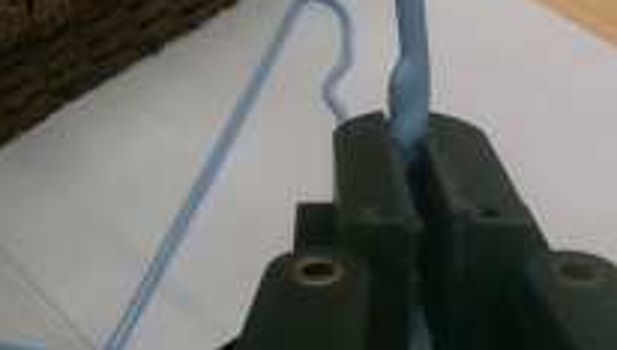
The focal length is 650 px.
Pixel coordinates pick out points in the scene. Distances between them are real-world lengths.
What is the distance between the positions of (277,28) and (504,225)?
0.965 feet

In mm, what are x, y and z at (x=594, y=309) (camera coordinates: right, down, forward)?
(28, 13, 64)

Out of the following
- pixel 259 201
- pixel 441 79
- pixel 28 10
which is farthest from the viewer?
pixel 441 79

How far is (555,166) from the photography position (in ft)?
1.025

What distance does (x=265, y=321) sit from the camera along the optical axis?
0.064 metres

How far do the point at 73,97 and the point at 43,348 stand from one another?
0.120 metres

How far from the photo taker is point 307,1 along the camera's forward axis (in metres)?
0.366

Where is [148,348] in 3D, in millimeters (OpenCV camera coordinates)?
(-62, 67, 260)

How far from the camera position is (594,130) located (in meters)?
0.324

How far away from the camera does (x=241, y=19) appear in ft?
1.167

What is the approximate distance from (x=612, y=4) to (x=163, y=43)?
0.932ft

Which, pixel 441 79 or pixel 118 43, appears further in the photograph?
pixel 441 79

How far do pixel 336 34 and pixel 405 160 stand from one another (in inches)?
10.31

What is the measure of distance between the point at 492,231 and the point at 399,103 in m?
0.035

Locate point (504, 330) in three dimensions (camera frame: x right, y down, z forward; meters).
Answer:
(0.023, 0.019, 0.078)

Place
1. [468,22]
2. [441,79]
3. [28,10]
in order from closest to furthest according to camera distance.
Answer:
[28,10], [441,79], [468,22]

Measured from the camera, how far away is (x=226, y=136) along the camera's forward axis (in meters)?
0.311

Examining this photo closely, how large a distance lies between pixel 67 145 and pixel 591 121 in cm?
25.9

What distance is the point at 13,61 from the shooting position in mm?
280

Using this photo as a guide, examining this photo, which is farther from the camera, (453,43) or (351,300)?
(453,43)

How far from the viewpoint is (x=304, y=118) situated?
1.058ft

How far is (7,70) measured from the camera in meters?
0.281

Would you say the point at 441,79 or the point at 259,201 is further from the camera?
the point at 441,79
